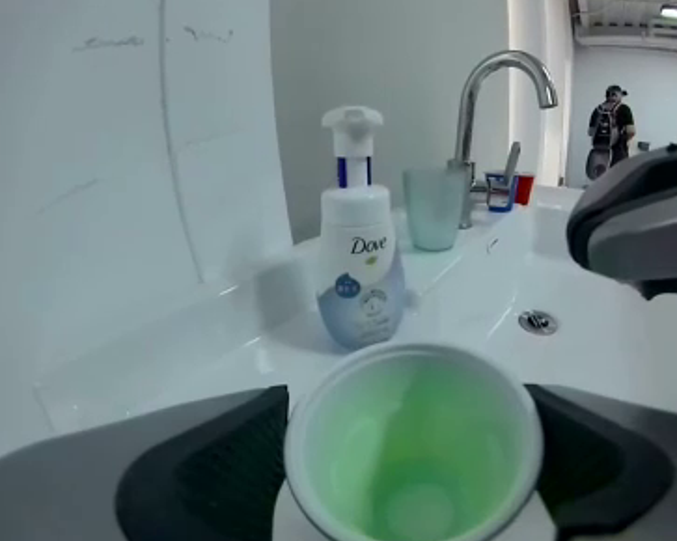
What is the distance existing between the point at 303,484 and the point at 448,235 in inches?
12.12

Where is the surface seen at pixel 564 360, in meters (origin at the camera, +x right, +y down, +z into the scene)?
(0.287, 0.127, 0.285)

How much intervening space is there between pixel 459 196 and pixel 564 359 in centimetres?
26.0

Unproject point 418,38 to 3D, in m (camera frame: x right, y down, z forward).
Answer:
(0.176, -0.601, 0.571)

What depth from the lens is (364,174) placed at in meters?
0.175

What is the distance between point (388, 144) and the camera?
594mm

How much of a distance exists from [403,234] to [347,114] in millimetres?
245

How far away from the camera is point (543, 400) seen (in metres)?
0.071

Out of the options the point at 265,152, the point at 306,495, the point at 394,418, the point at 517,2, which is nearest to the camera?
the point at 306,495

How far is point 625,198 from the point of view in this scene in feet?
0.258

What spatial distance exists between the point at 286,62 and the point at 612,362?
0.648 meters

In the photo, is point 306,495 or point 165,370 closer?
point 306,495

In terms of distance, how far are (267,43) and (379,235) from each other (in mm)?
207

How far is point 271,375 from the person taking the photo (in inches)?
8.01

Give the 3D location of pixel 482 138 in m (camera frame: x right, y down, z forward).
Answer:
(0.578, -0.554, 0.991)

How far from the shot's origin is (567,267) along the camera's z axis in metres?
0.486

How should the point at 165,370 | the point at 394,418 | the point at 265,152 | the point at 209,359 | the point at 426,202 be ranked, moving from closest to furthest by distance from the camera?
the point at 394,418
the point at 165,370
the point at 209,359
the point at 265,152
the point at 426,202

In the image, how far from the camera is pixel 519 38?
1030mm

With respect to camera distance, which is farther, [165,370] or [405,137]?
[405,137]

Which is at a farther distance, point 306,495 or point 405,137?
point 405,137

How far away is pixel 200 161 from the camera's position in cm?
21.4

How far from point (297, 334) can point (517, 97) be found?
66.66 inches

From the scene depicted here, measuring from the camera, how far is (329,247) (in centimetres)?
18.5
